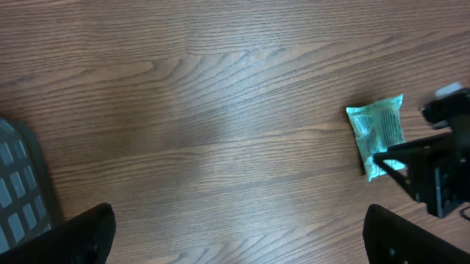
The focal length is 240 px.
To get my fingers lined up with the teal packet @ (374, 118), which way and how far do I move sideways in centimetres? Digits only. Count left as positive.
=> -21.1
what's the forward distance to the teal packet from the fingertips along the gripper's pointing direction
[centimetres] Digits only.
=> 26.2
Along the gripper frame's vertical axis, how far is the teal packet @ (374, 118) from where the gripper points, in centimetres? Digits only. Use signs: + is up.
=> -6.6
